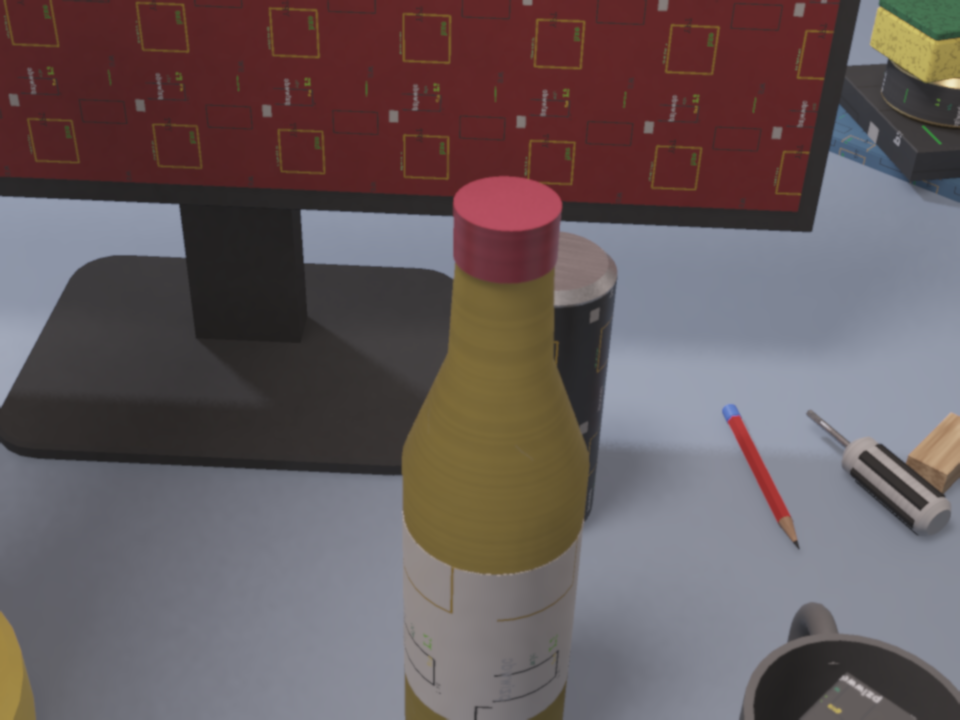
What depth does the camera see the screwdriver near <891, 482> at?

About 59.1 cm from the camera.

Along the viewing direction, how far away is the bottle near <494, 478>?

About 38.8 cm.

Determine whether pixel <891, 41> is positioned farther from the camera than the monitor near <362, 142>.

yep

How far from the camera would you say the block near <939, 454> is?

61.2 cm.

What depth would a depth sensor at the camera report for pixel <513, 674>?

The camera is 43.6 cm from pixel <513, 674>.

